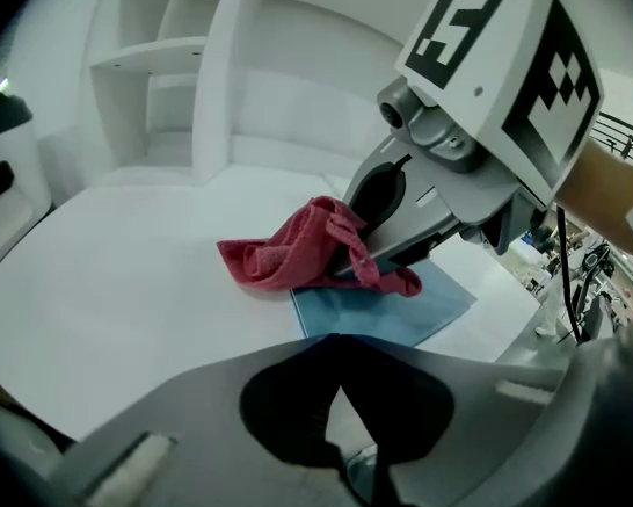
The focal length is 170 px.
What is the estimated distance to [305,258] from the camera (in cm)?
12.4

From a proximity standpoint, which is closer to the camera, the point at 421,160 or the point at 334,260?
the point at 421,160

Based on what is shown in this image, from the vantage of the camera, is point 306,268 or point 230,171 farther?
point 230,171

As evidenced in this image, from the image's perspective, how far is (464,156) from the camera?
62 mm

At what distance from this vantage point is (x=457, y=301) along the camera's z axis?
168 millimetres

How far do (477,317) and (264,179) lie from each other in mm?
460

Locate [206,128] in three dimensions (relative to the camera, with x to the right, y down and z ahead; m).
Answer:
(-0.202, -0.221, 0.251)

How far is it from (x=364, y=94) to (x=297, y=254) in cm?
58.8

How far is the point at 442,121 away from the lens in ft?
0.224

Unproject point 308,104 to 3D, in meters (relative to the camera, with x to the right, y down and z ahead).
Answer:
(-0.032, -0.429, 0.417)

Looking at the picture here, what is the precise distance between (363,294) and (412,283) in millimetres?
44

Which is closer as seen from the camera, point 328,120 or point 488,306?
point 488,306

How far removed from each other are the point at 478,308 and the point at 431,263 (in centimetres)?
9.0

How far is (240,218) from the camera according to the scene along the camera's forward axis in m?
0.223

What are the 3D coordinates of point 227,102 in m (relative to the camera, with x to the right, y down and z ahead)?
(-0.212, -0.340, 0.307)

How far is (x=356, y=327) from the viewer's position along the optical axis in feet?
0.395

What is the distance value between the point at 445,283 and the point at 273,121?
567mm

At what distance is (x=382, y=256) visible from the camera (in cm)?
11.1

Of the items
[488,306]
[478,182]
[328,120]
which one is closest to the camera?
[478,182]

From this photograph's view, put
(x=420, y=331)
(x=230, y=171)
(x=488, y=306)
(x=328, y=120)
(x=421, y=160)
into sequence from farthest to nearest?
(x=328, y=120)
(x=230, y=171)
(x=488, y=306)
(x=420, y=331)
(x=421, y=160)

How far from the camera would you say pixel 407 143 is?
105 mm

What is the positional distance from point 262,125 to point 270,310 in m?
0.523

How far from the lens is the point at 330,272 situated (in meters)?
0.140
